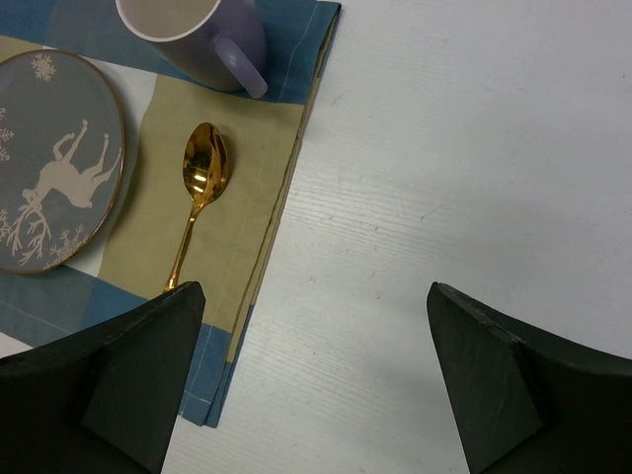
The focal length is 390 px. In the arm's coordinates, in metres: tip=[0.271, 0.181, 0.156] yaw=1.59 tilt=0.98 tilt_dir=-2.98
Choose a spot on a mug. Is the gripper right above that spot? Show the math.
Mug: at (211, 39)
Spot straight below the gripper: (359, 283)
Offset right in the picture ≈ -0.080 m
Offset up in the picture ≈ 0.156 m
Picture right, in the arm's axes = (cos(yaw), sin(yaw)) = (cos(1.59), sin(1.59)) = (-0.019, 1.000)
Picture up, in the arm's axes = (-sin(yaw), cos(yaw)) = (-1.000, -0.019)
Move = offset right × picture right + offset up × picture up = -0.080 × (-0.019, 1.000) + 0.156 × (-1.000, -0.019) = (-0.154, -0.083) m
Target = tip + move = (0.271, 0.181) + (-0.154, -0.083) = (0.117, 0.098) m
Length of the move = √((-0.154)² + (-0.083)²) = 0.175 m
Lined up (within 0.02 m)? 0.175 ≥ 0.02, so no
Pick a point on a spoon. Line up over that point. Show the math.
Spoon: at (204, 167)
Spot straight below the gripper: (359, 283)
Offset right in the picture ≈ -0.119 m
Offset up in the picture ≈ 0.093 m
Picture right, in the arm's axes = (cos(yaw), sin(yaw)) = (cos(1.59), sin(1.59)) = (-0.019, 1.000)
Picture up, in the arm's axes = (-sin(yaw), cos(yaw)) = (-1.000, -0.019)
Move = offset right × picture right + offset up × picture up = -0.119 × (-0.019, 1.000) + 0.093 × (-1.000, -0.019) = (-0.091, -0.121) m
Target = tip + move = (0.271, 0.181) + (-0.091, -0.121) = (0.180, 0.060) m
Length of the move = √((-0.091)² + (-0.121)²) = 0.151 m
Already lined up (within 0.02 m)? 0.151 ≥ 0.02, so no
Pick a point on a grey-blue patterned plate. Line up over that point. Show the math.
Grey-blue patterned plate: at (62, 135)
Spot straight below the gripper: (359, 283)
Offset right in the picture ≈ -0.277 m
Offset up in the picture ≈ 0.139 m
Picture right, in the arm's axes = (cos(yaw), sin(yaw)) = (cos(1.59), sin(1.59)) = (-0.019, 1.000)
Picture up, in the arm's axes = (-sin(yaw), cos(yaw)) = (-1.000, -0.019)
Move = offset right × picture right + offset up × picture up = -0.277 × (-0.019, 1.000) + 0.139 × (-1.000, -0.019) = (-0.134, -0.280) m
Target = tip + move = (0.271, 0.181) + (-0.134, -0.280) = (0.137, -0.099) m
Length of the move = √((-0.134)² + (-0.280)²) = 0.310 m
Already lined up (within 0.02 m)? 0.310 ≥ 0.02, so no
